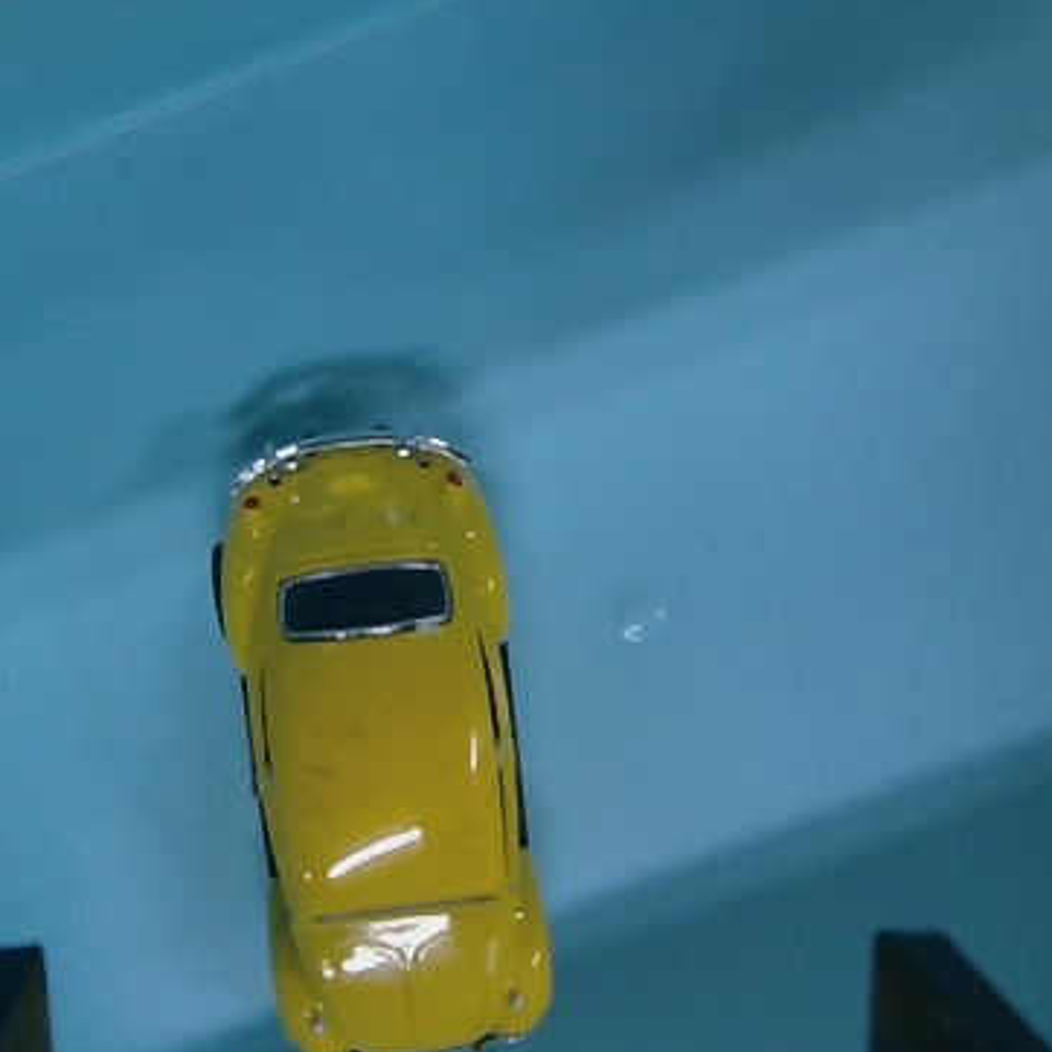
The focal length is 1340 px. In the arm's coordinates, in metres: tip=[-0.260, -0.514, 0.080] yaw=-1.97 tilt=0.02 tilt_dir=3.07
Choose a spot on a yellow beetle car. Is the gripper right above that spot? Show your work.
Yellow beetle car: pixel (355, 568)
Spot straight below the gripper: (430, 829)
Error right in the picture ≈ -0.011 m
Error up in the picture ≈ 0.041 m
Picture right, in the arm's axes = (cos(yaw), sin(yaw)) = (cos(-1.97), sin(-1.97)) = (-0.389, -0.921)
Picture up, in the arm's axes = (-sin(yaw), cos(yaw)) = (0.921, -0.389)
Move = error right × picture right + error up × picture up = -0.011 × (-0.389, -0.921) + 0.041 × (0.921, -0.389) = (0.042, -0.006) m
Goal = tip + move = (-0.260, -0.514) + (0.042, -0.006) = (-0.218, -0.520) m
Length of the move = √(0.042² + (-0.006)²) = 0.042 m
Lined up (within 0.02 m)? 0.042 ≥ 0.02, so no
